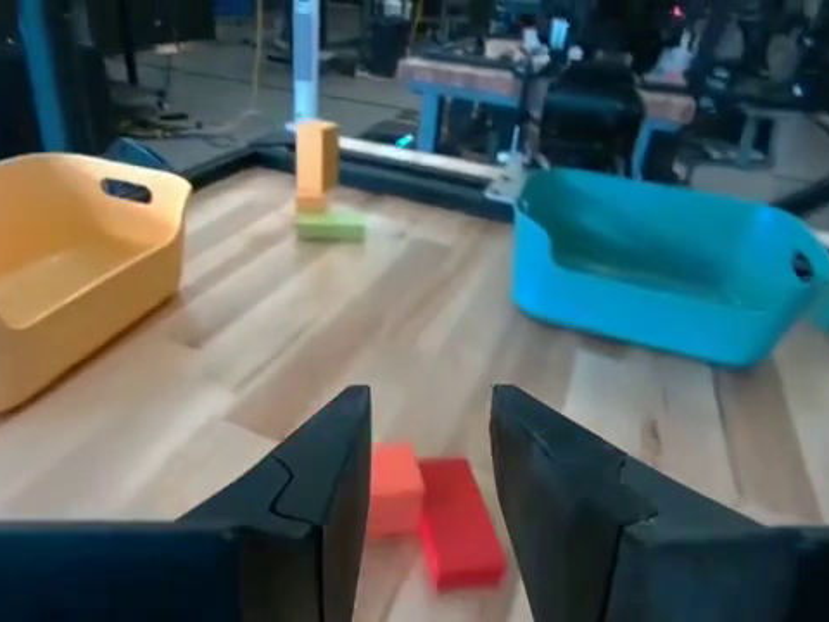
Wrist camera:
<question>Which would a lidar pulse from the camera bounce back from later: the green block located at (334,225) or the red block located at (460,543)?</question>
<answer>The green block</answer>
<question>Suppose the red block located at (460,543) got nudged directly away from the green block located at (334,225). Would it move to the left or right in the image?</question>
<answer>Right</answer>
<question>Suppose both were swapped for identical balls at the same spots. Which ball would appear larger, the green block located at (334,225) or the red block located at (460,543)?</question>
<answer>The red block</answer>
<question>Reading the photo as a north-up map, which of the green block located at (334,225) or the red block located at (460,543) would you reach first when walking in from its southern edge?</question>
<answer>The red block</answer>
